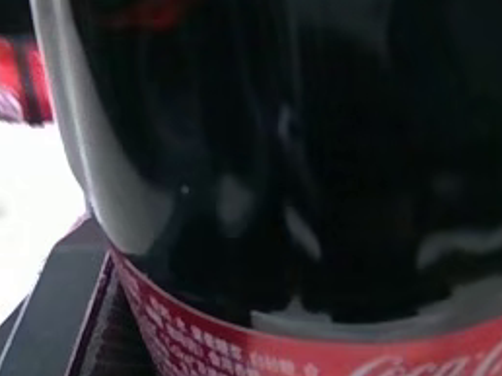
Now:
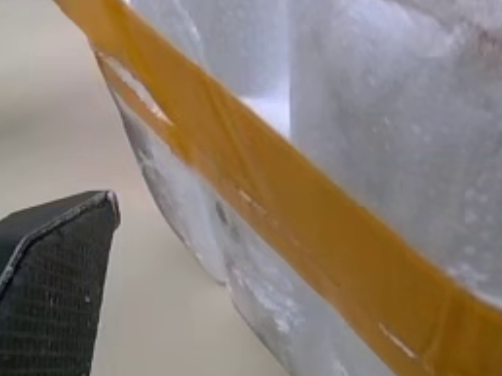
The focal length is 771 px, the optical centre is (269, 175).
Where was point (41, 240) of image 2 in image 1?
on the gripper
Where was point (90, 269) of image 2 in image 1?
on the gripper
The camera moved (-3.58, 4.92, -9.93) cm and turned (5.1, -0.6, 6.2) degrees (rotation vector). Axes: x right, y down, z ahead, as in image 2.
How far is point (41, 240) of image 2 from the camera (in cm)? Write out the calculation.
Match in image 1: it moves with the camera, so can't triangulate
Estimated depth ≈ 8.2 cm
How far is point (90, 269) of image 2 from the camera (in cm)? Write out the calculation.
Match in image 1: it moves with the camera, so can't triangulate
Estimated depth ≈ 9.4 cm
